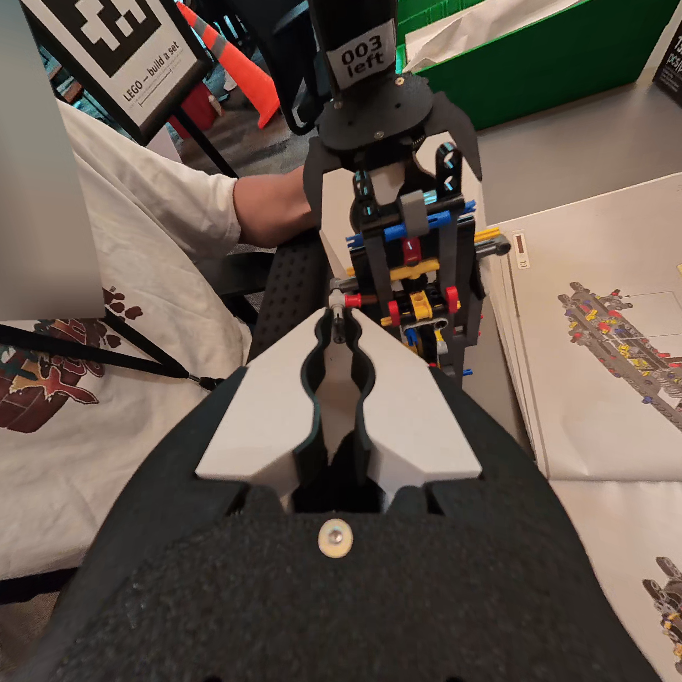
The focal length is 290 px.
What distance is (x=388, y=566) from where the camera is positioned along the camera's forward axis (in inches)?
1.82

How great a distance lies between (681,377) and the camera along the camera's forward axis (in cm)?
21.0

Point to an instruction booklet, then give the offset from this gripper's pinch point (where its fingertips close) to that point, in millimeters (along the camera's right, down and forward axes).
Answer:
[590, 369], offset (210, 39, 87)

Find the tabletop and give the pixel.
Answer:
[553,166]

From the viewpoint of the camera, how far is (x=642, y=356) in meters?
0.228

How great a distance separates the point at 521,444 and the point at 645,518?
80mm

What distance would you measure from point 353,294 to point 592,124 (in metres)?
0.412

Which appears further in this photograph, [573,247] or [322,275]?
[322,275]

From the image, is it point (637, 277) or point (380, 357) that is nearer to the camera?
point (380, 357)

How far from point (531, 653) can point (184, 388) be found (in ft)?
1.224

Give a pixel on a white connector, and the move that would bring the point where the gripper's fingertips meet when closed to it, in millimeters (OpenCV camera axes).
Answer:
(336, 299), offset (-1, -6, -8)

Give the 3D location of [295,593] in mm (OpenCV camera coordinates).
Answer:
(-7, 38, 43)

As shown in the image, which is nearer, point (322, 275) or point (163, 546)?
point (163, 546)

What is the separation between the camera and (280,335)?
37.0 cm

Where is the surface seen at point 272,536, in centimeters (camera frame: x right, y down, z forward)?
(-1.2, 3.4, 5.0)

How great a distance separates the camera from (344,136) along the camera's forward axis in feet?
0.594

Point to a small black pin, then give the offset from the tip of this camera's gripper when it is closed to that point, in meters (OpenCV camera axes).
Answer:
[337,330], offset (-0.001, 0.010, -0.010)

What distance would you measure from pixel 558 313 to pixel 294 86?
51.83 inches

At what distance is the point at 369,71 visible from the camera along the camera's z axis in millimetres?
183

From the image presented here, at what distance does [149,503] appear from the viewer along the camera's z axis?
0.058m

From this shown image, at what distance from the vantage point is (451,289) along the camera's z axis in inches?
5.29
